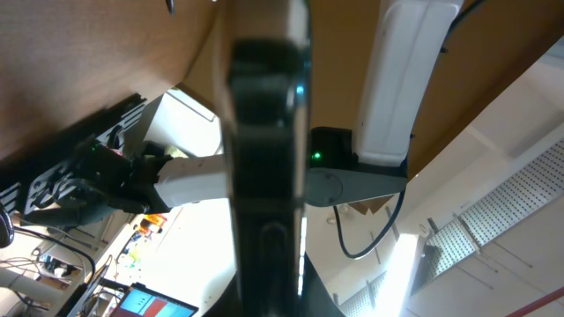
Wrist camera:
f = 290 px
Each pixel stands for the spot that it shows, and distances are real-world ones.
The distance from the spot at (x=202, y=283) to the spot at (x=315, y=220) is 1.47 meters.
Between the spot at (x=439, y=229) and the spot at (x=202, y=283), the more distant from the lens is the spot at (x=202, y=283).
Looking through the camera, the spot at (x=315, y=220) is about 3.47 meters away.
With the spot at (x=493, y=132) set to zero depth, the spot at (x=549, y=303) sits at -0.43 meters.
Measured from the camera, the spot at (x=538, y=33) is 0.74 meters away.
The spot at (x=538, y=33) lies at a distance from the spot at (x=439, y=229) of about 2.16 meters.
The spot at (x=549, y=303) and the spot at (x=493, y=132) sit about 1.26 meters from each other.
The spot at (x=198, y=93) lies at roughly 0.89 meters from the camera.
